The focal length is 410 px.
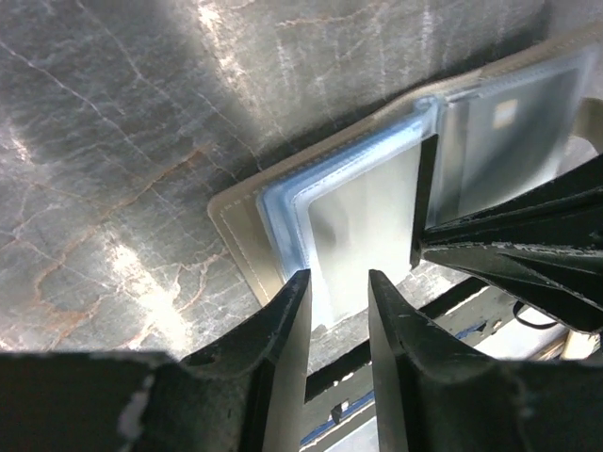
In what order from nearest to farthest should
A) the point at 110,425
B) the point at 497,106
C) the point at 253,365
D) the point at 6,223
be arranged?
the point at 110,425 < the point at 253,365 < the point at 6,223 < the point at 497,106

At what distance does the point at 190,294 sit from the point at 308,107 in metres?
0.077

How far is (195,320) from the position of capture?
16.0cm

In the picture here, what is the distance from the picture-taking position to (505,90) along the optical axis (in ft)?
0.470

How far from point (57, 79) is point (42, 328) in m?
0.077

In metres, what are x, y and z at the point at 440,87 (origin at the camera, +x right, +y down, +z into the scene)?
(0.048, -0.048, 0.136)

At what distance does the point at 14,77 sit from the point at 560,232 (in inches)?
6.12

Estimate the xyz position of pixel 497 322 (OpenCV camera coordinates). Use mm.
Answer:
(179, 88, 354)

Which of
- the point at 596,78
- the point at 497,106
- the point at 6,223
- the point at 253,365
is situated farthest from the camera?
the point at 596,78

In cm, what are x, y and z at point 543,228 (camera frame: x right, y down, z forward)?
(8.7, 0.1, 13.8)

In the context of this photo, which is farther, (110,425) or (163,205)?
(163,205)

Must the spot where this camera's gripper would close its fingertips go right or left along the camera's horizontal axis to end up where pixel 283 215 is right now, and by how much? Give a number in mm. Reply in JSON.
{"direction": "left", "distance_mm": 20}

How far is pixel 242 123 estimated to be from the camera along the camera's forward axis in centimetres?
11.4

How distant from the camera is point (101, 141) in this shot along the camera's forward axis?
101mm

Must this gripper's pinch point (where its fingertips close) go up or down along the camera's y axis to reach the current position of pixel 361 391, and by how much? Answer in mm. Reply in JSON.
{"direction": "down", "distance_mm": 108}

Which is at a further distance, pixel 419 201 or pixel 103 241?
pixel 419 201

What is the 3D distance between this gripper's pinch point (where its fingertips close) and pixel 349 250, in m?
0.019

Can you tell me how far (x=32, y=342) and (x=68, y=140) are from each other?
0.069 meters

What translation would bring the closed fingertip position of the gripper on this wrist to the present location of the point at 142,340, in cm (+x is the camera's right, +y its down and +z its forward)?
(-7.1, 2.2, 0.4)

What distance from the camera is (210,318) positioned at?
16.3cm

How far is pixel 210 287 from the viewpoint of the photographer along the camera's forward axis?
15.1cm

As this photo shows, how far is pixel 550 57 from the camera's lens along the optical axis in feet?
0.472

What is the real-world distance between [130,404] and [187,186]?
0.303ft

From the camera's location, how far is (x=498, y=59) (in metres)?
0.144

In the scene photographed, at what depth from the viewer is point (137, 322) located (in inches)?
5.73

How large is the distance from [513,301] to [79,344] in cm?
33.6

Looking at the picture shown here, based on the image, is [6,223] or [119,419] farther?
[6,223]
